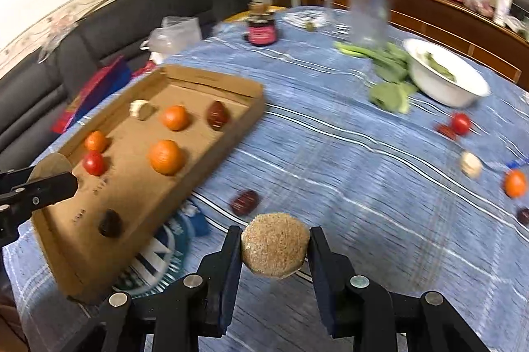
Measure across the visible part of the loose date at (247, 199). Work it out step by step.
Physical span ≈ 2.7 cm
Edge pixels: (234, 213), (255, 192)
Span in the image = sqrt((255 - 234)^2 + (213 - 192)^2) = 30 px
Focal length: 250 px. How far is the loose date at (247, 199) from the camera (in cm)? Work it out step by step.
Distance from the camera = focal length * physical span / span in the image = 250 * 2.7 / 30 = 22.5 cm
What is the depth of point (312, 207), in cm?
22.2
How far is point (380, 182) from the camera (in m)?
0.233
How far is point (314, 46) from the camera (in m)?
0.437
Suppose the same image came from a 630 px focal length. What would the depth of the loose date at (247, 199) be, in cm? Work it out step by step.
Distance from the camera = focal length * physical span / span in the image = 630 * 2.7 / 30 = 56.7 cm
